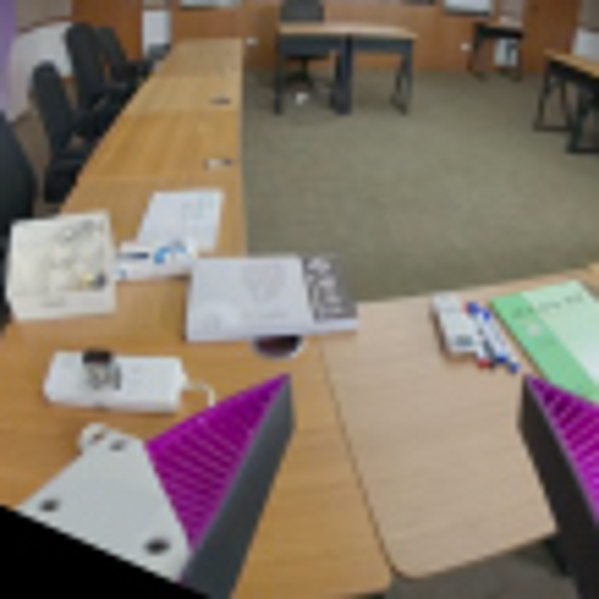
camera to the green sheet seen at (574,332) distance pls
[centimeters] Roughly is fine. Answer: Estimated at 74 cm.
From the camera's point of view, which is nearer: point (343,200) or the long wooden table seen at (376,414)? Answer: The long wooden table seen at (376,414).
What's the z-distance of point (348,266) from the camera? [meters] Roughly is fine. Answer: It's roughly 2.22 m from the lens.
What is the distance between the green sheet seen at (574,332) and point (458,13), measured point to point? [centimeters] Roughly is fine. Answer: It's about 595 cm.
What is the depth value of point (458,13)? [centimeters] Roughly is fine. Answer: It's about 515 cm away.
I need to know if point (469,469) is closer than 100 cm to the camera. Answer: Yes
